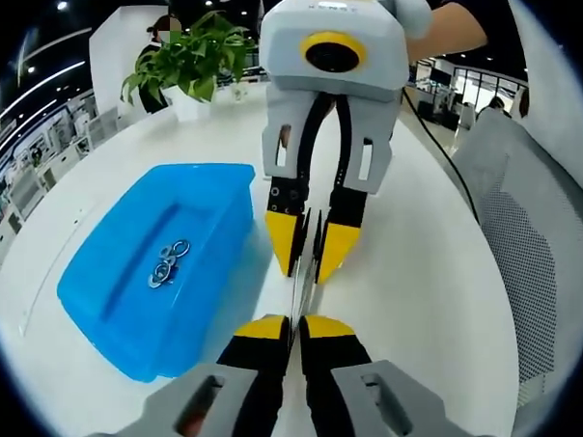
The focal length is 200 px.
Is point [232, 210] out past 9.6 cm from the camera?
Yep.
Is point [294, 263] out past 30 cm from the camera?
Nope.
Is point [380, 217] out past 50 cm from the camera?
Nope.
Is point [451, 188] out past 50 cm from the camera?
Nope.
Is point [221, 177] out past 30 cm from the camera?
Nope.
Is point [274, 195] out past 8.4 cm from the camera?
Yep.
